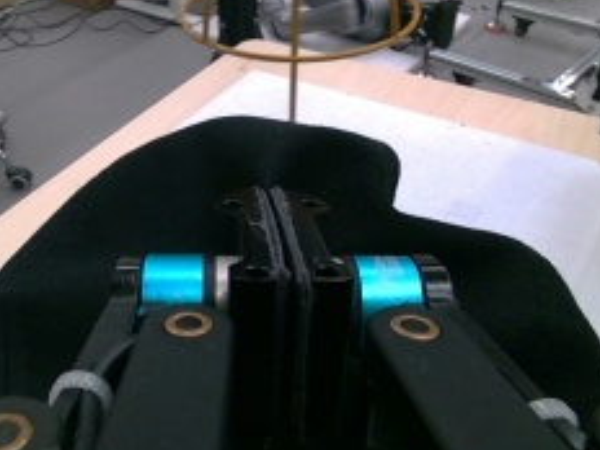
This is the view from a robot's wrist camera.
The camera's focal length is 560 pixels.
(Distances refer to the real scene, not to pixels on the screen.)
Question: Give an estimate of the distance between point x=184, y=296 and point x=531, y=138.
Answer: 59.2 centimeters

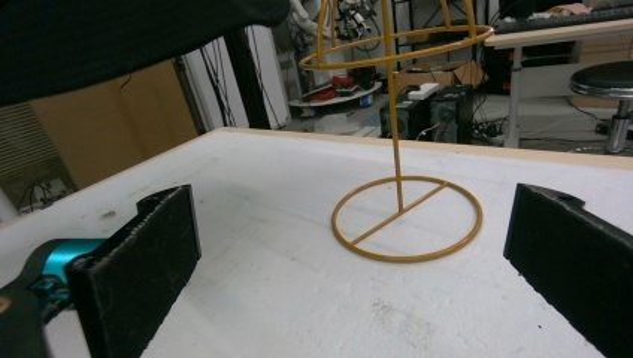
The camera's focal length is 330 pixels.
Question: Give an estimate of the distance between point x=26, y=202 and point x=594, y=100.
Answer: 363.9 centimeters

